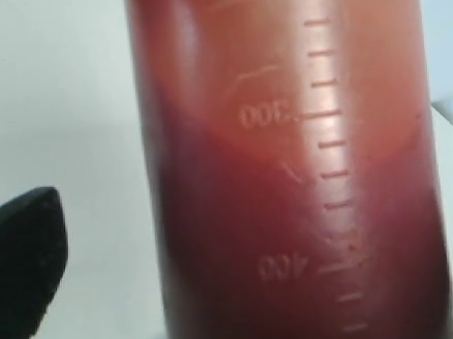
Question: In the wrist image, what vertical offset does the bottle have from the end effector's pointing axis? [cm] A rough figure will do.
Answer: 6 cm up relative to the gripper axis.

